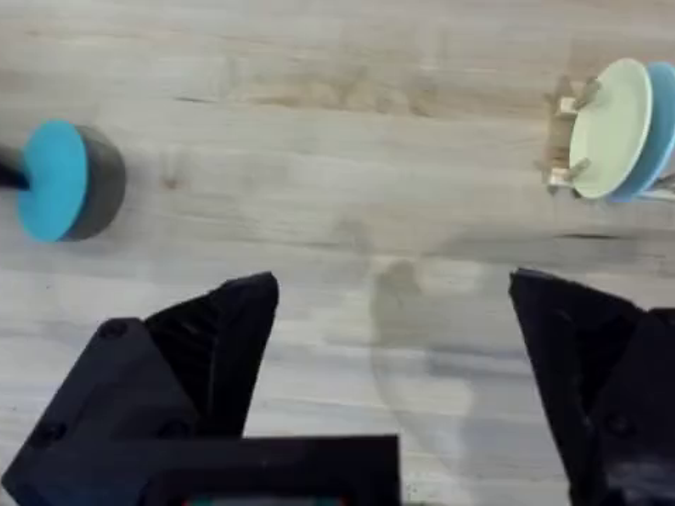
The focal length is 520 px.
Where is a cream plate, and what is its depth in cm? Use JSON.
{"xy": [611, 131], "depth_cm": 42.2}
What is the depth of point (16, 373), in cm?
50.0
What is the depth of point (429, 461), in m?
0.486
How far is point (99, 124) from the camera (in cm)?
50.8
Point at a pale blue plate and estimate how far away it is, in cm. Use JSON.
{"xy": [667, 82], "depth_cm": 38.6}
